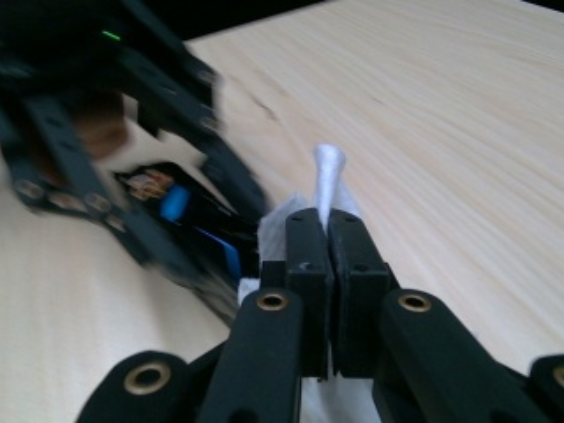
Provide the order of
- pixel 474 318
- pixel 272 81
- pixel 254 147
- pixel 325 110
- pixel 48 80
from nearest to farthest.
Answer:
pixel 48 80
pixel 474 318
pixel 254 147
pixel 325 110
pixel 272 81

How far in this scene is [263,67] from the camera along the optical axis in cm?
37.0

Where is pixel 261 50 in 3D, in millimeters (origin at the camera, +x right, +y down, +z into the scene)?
(-21, -168, 398)

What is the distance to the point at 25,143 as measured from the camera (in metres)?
0.138

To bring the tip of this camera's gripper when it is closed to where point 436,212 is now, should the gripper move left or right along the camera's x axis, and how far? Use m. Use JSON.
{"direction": "right", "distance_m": 0.080}

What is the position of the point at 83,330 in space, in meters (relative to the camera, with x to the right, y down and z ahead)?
(-0.099, 0.059, 0.190)

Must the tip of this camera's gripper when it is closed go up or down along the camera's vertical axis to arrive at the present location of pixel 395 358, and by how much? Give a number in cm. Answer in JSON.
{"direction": "down", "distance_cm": 1.8}

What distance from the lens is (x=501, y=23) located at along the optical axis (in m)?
0.390

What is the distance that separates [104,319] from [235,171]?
0.104 m

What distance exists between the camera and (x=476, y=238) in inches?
8.09

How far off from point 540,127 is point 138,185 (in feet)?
0.874

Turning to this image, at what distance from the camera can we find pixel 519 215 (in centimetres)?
21.3

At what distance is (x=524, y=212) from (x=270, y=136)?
0.173 metres

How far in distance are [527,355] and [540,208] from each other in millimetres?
92

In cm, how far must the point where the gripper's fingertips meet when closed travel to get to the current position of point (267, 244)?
1.5

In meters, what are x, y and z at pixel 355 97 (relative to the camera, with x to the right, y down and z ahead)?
(0.060, -0.094, 0.315)

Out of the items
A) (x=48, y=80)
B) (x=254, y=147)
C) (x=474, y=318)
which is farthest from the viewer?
(x=254, y=147)

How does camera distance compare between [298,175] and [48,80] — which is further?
[298,175]

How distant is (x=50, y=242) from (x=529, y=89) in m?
0.363

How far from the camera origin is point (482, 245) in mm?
202

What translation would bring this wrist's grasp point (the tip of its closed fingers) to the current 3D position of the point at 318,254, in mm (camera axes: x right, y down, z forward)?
(-1, 3, -31)

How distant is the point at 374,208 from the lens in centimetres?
22.7

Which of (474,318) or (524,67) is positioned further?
(524,67)

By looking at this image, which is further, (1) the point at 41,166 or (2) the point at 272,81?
(2) the point at 272,81

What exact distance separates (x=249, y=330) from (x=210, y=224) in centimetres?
9.7

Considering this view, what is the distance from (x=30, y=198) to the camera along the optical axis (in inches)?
5.31

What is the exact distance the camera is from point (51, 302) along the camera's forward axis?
0.666 feet
